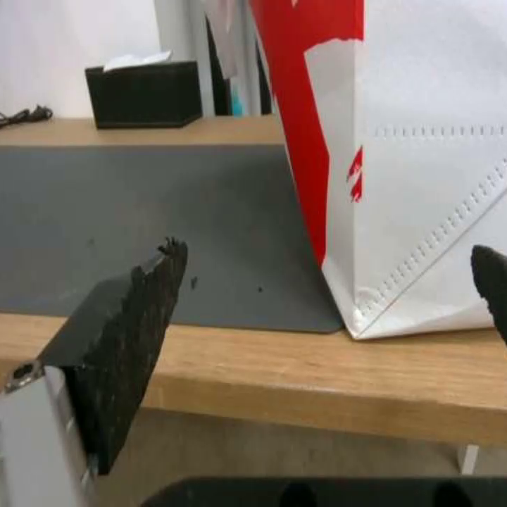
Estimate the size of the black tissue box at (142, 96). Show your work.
Real size ≈ 22.6 cm
Opposite edges: (91, 100), (199, 93)
Apparent size = √((199 - 91)² + (100 - 93)²) = 108 px
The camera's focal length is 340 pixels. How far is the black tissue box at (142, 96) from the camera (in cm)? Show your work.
Depth = focal length · real size / apparent size = 340 · 22.6 / 108 = 71.1 cm
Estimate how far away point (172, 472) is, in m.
1.075
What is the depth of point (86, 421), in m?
0.076
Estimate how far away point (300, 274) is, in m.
0.303
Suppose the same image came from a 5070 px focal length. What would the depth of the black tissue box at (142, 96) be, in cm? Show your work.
Depth = focal length · real size / apparent size = 5070 · 22.6 / 108 = 1060.9 cm
